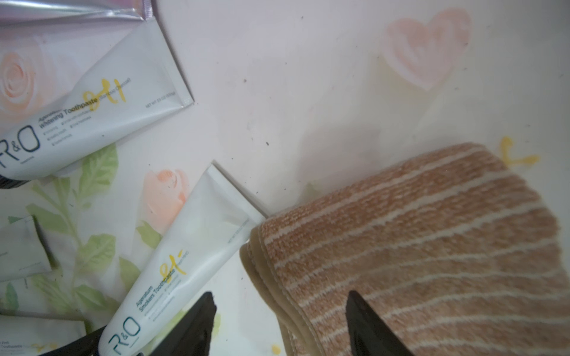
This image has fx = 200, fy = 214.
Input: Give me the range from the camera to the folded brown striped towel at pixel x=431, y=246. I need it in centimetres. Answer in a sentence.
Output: The range from the camera to the folded brown striped towel at pixel x=431, y=246 is 10cm.
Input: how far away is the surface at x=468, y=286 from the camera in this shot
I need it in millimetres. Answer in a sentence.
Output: The surface at x=468, y=286 lies at roughly 100mm from the camera.
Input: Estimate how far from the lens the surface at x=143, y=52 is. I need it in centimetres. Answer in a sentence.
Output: From the lens, the surface at x=143, y=52 is about 13cm away.
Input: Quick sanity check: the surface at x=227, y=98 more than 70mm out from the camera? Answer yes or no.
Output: Yes
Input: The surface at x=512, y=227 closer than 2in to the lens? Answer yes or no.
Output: No
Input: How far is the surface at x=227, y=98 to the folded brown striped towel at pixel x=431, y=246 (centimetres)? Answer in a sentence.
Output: The surface at x=227, y=98 and the folded brown striped towel at pixel x=431, y=246 are 14cm apart.
